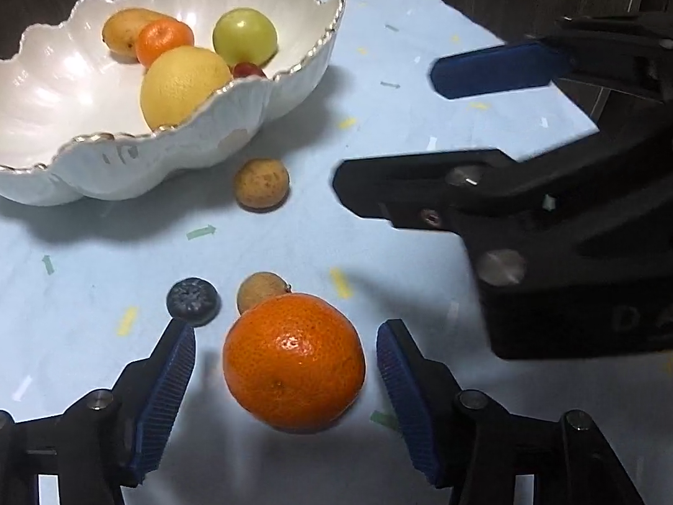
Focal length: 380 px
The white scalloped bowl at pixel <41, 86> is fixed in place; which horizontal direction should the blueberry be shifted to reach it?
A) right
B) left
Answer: B
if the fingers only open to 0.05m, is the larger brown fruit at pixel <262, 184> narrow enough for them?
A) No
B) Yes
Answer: B
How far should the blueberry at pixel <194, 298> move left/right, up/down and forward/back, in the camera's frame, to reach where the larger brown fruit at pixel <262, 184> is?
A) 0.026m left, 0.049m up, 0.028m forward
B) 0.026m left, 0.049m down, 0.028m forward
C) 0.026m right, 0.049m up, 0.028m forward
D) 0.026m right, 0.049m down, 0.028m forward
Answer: C
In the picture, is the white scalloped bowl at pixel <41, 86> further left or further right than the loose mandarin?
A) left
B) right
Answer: A
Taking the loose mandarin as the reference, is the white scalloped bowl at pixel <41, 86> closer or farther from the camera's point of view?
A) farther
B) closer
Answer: A
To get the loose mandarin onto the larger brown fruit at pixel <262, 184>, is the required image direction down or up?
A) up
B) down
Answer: A
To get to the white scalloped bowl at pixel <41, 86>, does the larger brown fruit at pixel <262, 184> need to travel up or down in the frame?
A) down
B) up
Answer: B
